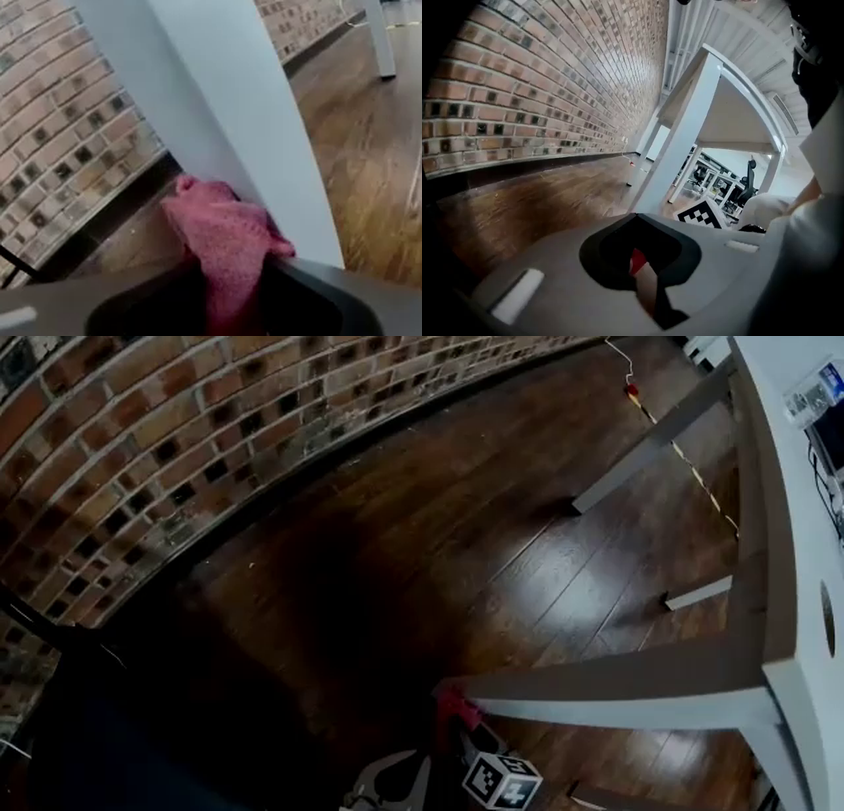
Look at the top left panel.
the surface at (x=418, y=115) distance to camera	33.8 centimeters
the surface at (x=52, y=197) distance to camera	56.6 centimeters
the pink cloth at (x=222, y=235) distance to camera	9.2 centimeters
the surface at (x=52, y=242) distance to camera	57.9 centimeters
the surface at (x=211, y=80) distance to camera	6.9 centimeters
